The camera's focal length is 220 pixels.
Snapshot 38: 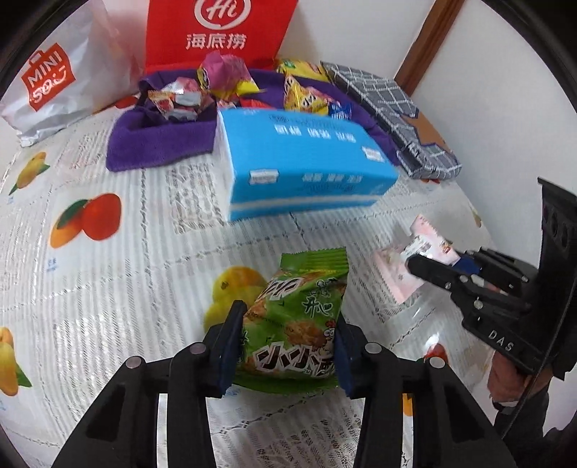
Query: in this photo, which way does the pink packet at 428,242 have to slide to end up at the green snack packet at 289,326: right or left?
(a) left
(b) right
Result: a
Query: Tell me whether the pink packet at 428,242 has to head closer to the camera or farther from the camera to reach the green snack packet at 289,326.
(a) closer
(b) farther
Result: a
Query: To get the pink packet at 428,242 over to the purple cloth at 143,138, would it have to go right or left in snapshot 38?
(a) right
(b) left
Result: b
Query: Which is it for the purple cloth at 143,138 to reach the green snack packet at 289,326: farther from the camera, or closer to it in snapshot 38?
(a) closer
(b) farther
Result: a
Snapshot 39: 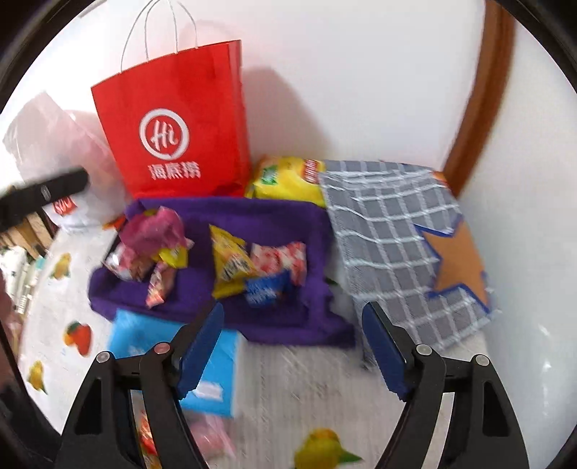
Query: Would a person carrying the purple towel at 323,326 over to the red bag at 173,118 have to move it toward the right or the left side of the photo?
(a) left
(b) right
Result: a
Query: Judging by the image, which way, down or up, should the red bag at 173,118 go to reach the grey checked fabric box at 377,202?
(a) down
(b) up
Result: a
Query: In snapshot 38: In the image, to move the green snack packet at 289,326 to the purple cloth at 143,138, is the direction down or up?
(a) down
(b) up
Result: b
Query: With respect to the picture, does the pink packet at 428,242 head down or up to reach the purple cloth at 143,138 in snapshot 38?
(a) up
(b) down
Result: a
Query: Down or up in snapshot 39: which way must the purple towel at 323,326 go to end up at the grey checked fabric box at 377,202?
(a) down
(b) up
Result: b
